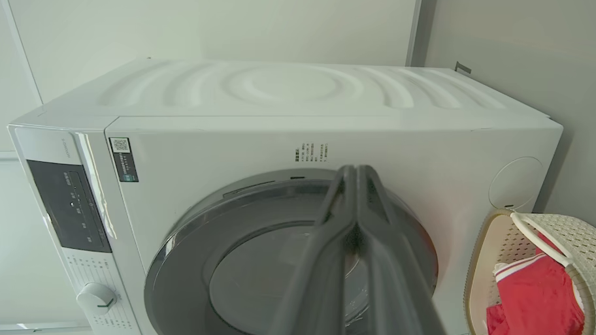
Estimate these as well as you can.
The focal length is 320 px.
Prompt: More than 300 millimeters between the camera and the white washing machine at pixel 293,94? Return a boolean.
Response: True

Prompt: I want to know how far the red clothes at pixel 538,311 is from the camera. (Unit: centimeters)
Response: Roughly 39.7 centimeters.

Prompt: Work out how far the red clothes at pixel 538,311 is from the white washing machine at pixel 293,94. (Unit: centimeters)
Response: Roughly 49.5 centimeters.

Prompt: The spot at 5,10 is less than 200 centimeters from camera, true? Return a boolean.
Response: True

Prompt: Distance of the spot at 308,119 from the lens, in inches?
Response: Close to 17.4 inches.

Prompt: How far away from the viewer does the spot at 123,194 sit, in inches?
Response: Roughly 18.1 inches.

